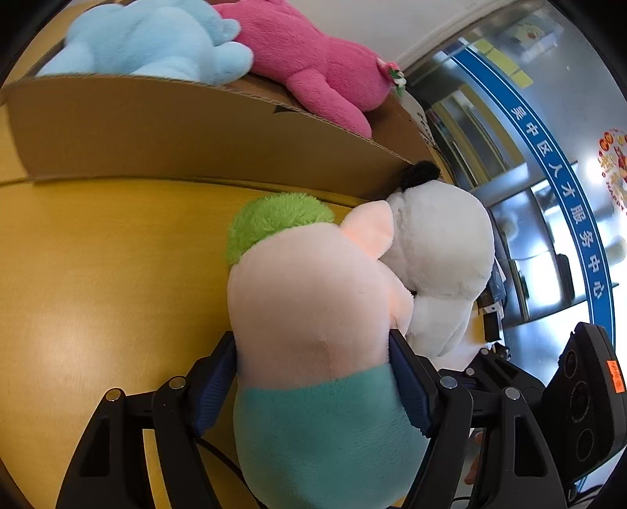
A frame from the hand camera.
Estimate how far from the lens the spot at (181, 237) is. (in centimetres) Return JSON.
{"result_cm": 14.3}
Which is farther away in this picture, the spot at (151, 209) or the spot at (319, 424)? Return JSON.
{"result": "spot at (151, 209)"}
How far from the spot at (241, 349) is the spot at (319, 424) in centimetres? Return JSON.
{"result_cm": 4.6}
Need to know if the spot at (311, 373) is further from the camera than the spot at (454, 295). Return JSON.
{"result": false}
